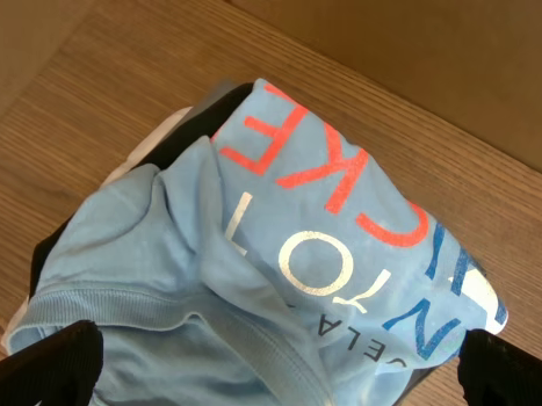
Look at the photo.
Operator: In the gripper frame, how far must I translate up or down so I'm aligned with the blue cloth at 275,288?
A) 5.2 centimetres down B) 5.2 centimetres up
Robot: A
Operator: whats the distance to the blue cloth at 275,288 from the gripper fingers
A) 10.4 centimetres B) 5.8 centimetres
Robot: A
